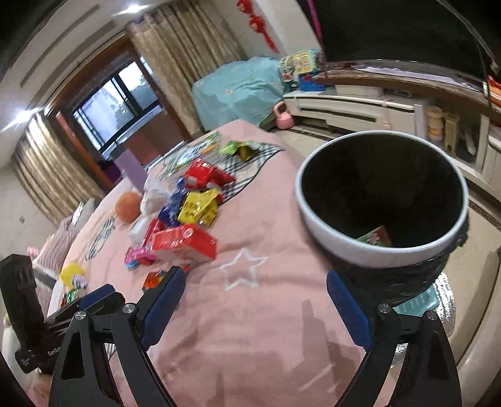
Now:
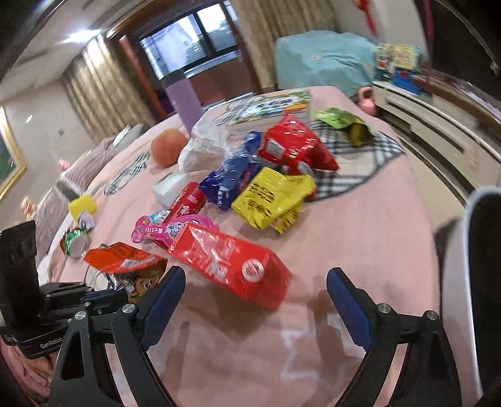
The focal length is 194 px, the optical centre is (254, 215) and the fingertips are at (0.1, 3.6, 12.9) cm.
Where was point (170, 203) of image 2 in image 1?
[143, 238]
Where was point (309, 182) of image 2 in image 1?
[215, 191]
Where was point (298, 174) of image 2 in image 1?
[208, 190]
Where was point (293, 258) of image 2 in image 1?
[216, 233]
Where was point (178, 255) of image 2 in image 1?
[155, 248]
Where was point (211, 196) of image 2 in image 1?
[166, 221]
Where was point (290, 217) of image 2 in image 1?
[211, 214]
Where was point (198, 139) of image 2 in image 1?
[149, 192]
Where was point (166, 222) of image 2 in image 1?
[144, 245]
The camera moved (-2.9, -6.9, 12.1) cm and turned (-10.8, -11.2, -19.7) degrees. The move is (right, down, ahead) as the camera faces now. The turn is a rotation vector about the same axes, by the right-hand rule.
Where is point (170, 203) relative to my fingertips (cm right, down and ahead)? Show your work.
Match in image 1: (143, 238)
Lens distortion: too large to triangulate
Depth ≈ 24.1 cm
Right of the camera ≈ -11.3 cm
Down from the camera ≈ -1.5 cm
From the fingertips = (right, down, depth) - fingertips = (-11.3, -1.5, 24.1) - (0.1, 3.6, 12.9) = (-11.4, -5.1, 11.2) cm
Between the fingers? no
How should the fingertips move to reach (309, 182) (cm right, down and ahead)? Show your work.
Match in image 1: (215, 191)
Lens distortion: too large to triangulate
Depth ≈ 15.9 cm
Right of the camera ≈ 4.7 cm
Down from the camera ≈ -2.8 cm
From the fingertips = (right, down, depth) - fingertips = (4.7, -2.8, 15.9) - (0.1, 3.6, 12.9) = (4.6, -6.4, 3.0) cm
Between the fingers? no
